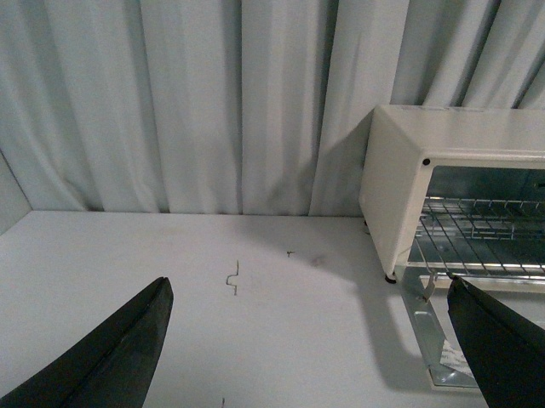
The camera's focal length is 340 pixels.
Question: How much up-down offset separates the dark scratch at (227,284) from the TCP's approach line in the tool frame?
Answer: down by 25.6 cm

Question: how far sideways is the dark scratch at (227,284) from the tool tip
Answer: left by 7.0 cm

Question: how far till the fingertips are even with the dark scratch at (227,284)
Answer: 27.7 cm

